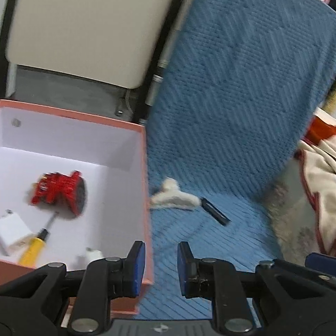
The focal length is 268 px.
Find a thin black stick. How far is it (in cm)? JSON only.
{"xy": [216, 211], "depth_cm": 58.2}
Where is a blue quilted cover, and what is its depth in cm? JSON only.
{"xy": [233, 108], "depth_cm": 52.0}
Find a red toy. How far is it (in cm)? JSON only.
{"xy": [61, 192], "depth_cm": 41.7}
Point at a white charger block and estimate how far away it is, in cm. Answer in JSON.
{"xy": [10, 235], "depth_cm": 34.8}
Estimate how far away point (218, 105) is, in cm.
51.5
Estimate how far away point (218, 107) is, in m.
0.52
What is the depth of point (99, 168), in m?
0.56
